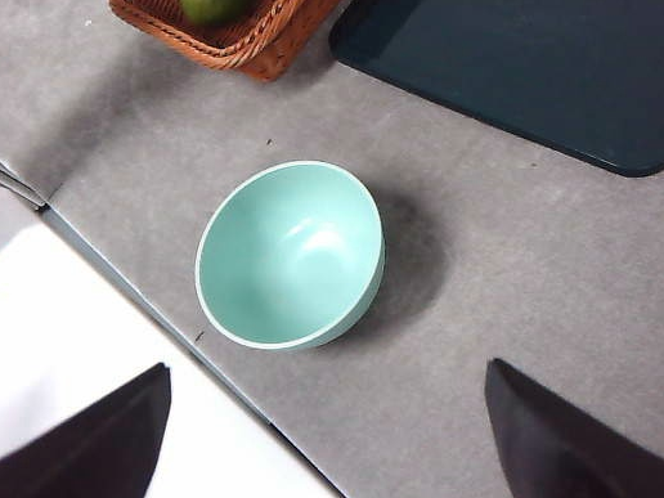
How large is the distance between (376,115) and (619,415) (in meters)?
0.25

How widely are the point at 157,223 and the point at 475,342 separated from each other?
267 millimetres

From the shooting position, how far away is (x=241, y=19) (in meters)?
0.51

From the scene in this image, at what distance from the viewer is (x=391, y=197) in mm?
394

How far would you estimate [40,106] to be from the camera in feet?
1.91

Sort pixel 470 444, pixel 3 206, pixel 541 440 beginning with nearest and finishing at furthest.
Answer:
pixel 541 440
pixel 470 444
pixel 3 206

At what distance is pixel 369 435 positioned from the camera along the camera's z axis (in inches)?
13.30

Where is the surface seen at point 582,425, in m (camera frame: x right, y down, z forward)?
(0.039, 0.028, 0.093)

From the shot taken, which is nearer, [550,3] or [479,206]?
[479,206]

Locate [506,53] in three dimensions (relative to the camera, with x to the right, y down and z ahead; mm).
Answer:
(120, -135, 400)

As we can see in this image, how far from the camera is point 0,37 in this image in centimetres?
66.6

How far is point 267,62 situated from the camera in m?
0.45

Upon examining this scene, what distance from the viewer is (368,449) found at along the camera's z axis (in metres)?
0.34

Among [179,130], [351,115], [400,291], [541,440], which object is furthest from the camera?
[179,130]

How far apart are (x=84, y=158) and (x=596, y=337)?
44.3cm

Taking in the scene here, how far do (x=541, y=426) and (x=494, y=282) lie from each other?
25.7cm

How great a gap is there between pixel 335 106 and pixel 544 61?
0.15m

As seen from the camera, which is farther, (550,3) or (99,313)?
(99,313)

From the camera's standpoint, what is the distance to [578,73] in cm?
37.3

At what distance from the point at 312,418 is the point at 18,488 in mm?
289

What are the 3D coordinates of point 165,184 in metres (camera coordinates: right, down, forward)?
(-0.137, -0.053, 0.477)

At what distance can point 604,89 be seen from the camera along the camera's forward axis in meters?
0.36

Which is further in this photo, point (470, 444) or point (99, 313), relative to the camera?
point (99, 313)
